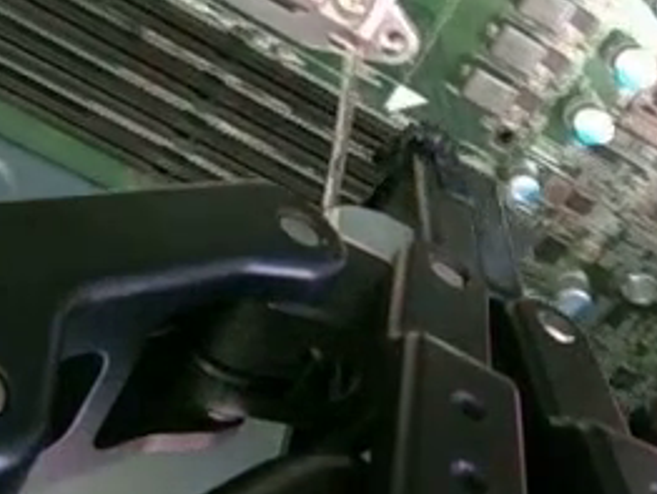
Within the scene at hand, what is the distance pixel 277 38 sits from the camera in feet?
0.700

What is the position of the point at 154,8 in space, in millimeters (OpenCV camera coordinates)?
(-36, -50, 210)

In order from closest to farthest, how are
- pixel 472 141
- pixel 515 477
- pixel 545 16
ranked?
pixel 515 477 < pixel 545 16 < pixel 472 141

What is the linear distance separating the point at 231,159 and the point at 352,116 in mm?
29

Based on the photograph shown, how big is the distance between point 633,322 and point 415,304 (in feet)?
0.488

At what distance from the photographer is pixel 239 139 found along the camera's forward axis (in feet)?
0.733

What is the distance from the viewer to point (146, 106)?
0.724 ft

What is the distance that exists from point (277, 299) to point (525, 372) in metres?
0.031

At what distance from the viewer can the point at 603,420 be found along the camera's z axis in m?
0.110

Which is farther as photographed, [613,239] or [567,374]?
[613,239]

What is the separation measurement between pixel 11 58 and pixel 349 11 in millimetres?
74

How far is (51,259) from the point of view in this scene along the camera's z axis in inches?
3.62

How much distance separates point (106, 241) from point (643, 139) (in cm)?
15.5

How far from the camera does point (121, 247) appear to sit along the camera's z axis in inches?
3.88

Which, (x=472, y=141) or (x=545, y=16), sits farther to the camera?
(x=472, y=141)

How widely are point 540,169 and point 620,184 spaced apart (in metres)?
0.019

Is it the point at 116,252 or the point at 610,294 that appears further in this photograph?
the point at 610,294

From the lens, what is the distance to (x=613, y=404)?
11.5cm

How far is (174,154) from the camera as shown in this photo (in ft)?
0.742

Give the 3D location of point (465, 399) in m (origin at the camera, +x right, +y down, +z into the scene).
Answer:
(0.013, 0.015, 0.096)

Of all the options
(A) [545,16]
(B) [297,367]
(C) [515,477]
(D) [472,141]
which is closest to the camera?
(C) [515,477]

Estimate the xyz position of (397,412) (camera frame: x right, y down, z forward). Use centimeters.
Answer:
(0.6, 1.5, 9.1)

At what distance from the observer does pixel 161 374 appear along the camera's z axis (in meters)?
0.111
